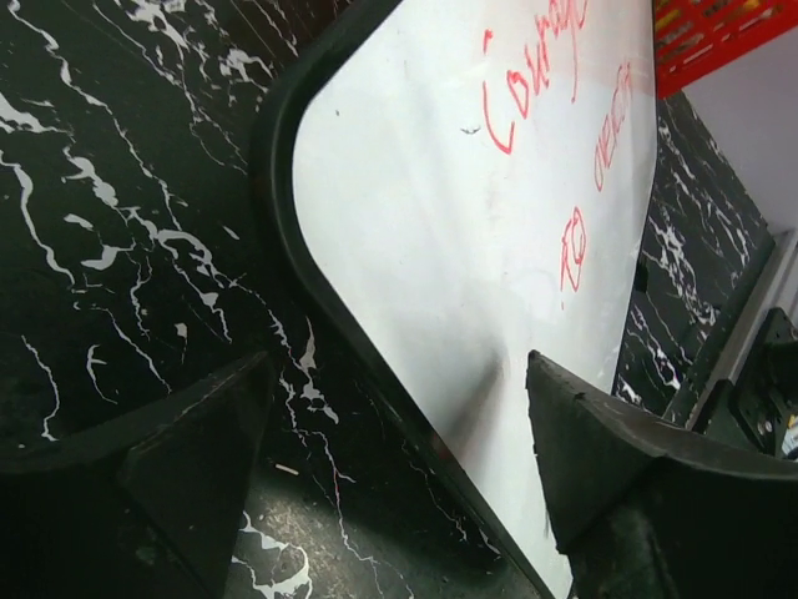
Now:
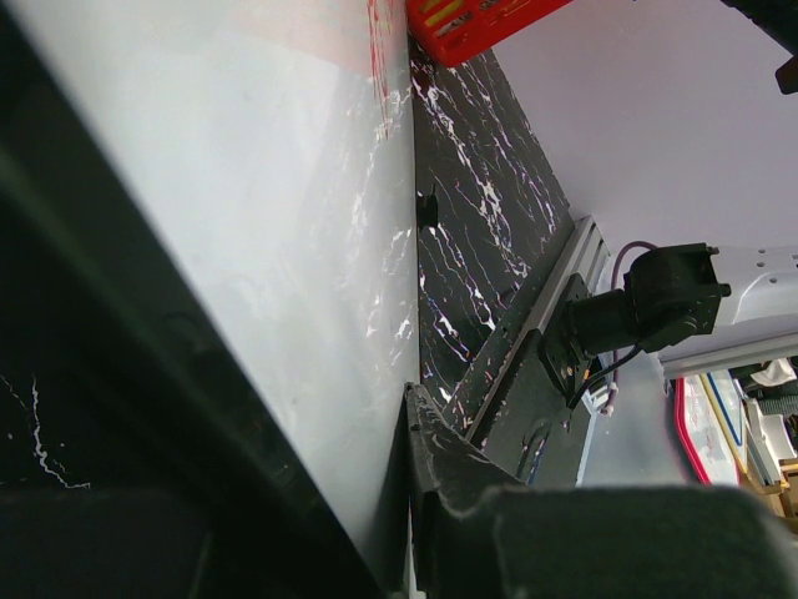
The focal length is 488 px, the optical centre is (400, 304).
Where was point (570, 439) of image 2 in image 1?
hidden
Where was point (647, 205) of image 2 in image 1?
out of view
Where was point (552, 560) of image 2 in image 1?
on the gripper
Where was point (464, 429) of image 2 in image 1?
on the gripper
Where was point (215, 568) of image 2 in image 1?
on the gripper
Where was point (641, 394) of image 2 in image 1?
out of view
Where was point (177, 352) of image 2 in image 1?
moved
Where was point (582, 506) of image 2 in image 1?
on the gripper
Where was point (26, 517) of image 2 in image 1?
on the gripper
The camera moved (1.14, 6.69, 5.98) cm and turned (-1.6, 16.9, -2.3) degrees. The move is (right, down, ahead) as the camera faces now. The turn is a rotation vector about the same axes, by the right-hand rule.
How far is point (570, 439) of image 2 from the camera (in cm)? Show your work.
In image 1: hidden, so can't triangulate
Estimated depth: about 42.6 cm
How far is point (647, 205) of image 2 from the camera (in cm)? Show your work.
In image 1: out of view, so can't triangulate
Estimated depth: about 73.0 cm
